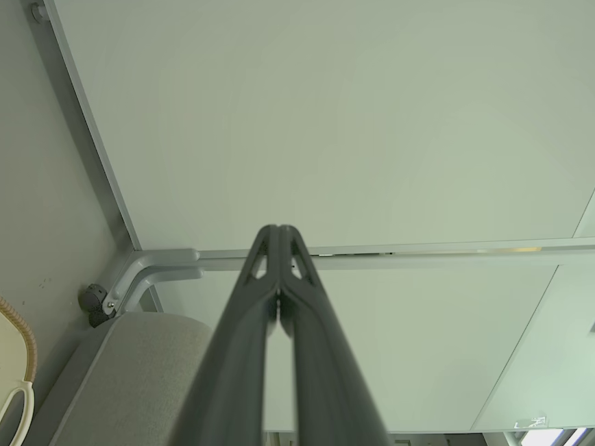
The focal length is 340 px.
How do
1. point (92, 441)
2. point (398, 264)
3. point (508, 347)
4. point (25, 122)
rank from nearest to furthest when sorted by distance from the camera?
point (92, 441) < point (25, 122) < point (398, 264) < point (508, 347)

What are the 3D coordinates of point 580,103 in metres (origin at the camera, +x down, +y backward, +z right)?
(-0.238, -0.691, 0.565)

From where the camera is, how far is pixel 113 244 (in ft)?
2.904

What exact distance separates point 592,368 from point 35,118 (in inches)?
72.41

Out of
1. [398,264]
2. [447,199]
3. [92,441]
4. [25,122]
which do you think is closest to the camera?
[92,441]

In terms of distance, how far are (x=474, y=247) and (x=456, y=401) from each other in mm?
787

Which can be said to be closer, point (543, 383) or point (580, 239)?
point (580, 239)

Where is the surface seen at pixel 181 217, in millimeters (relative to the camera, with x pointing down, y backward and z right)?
(-14, -845, -295)

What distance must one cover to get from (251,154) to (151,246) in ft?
1.318

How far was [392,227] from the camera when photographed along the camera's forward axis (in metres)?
0.873

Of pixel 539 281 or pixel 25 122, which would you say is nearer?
pixel 25 122

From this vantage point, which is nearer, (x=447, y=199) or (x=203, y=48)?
(x=203, y=48)

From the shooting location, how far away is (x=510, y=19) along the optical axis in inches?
23.78

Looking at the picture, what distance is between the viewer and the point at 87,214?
779 mm

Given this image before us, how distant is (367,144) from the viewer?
0.741 metres

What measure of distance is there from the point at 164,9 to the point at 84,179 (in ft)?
1.446

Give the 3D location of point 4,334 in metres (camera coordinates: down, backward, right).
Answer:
(0.149, -0.405, -0.386)

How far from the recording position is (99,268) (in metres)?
0.819

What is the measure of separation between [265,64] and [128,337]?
0.614 metres

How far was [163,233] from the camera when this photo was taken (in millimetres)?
873

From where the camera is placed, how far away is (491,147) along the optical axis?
0.747 m

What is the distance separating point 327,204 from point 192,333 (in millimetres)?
426

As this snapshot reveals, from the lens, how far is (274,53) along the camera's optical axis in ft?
2.066
